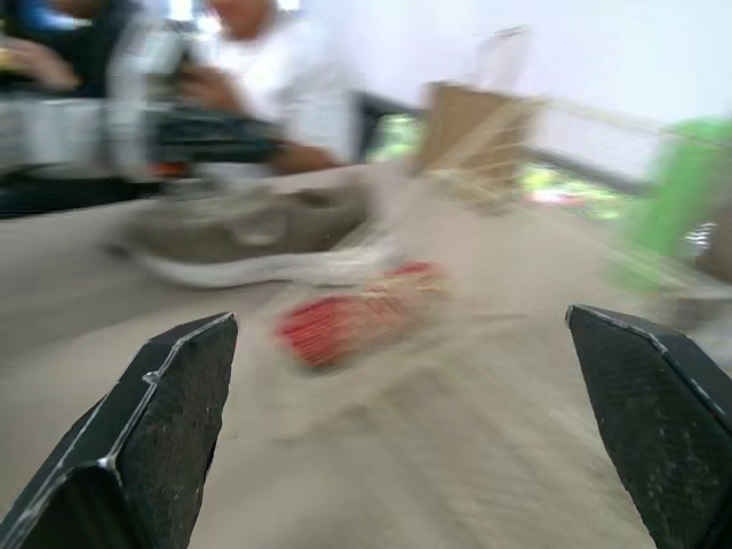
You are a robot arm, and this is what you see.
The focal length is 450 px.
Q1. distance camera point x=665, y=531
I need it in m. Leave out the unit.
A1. 0.069

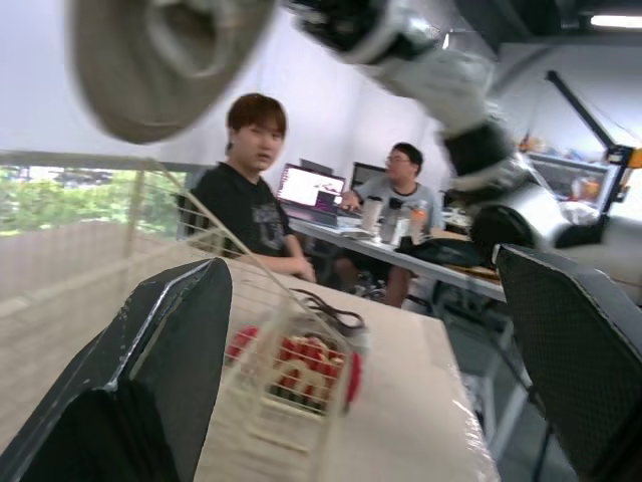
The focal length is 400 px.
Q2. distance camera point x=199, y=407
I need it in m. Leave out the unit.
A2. 0.077

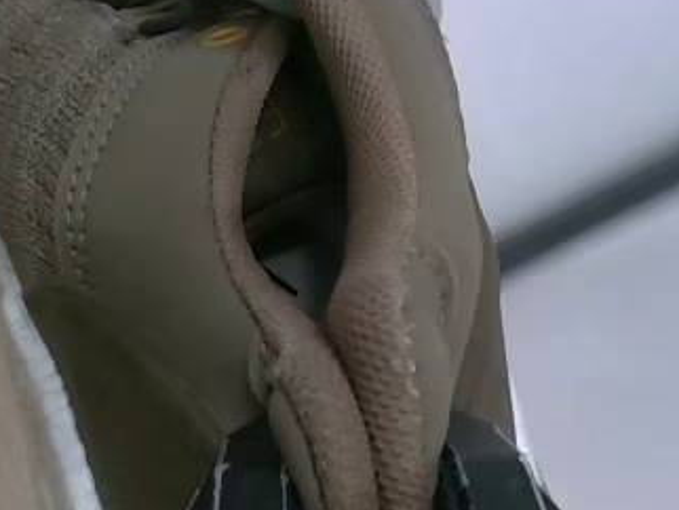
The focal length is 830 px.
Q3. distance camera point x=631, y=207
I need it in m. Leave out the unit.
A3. 0.731

